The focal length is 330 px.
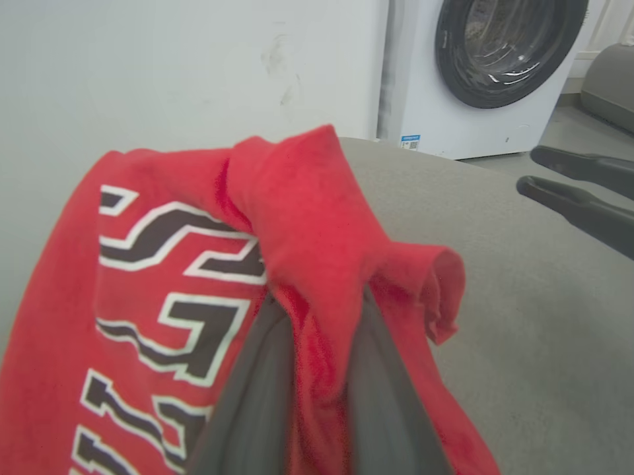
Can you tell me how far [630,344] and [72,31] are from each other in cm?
63.0

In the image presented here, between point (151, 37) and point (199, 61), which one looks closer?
point (151, 37)

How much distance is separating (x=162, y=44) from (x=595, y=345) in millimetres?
591

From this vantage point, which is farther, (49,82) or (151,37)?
(151,37)

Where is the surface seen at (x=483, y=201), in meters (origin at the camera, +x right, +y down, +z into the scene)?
(0.209, -0.045, 0.391)

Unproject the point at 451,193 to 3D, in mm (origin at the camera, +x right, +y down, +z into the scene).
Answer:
(171, -56, 401)

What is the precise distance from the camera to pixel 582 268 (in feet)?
1.006

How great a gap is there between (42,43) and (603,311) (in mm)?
617

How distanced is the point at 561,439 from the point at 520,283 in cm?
13.3

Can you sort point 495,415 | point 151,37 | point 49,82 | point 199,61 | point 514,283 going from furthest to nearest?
1. point 199,61
2. point 151,37
3. point 49,82
4. point 514,283
5. point 495,415

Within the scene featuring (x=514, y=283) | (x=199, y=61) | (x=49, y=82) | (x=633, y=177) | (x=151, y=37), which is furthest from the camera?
(x=199, y=61)

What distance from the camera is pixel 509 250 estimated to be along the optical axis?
12.69 inches

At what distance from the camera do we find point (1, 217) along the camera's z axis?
0.367 m

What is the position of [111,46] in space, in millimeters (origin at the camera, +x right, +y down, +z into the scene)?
(-251, -233, 389)

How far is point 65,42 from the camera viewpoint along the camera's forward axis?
0.352 m

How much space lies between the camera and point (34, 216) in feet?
1.288

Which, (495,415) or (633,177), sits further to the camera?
(495,415)

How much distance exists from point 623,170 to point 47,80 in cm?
52.7

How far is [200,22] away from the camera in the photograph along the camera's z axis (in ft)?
1.533

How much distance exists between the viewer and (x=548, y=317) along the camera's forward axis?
261 millimetres

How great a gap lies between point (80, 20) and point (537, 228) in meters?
0.568

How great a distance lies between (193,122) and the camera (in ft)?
1.698

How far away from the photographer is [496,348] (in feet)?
0.780
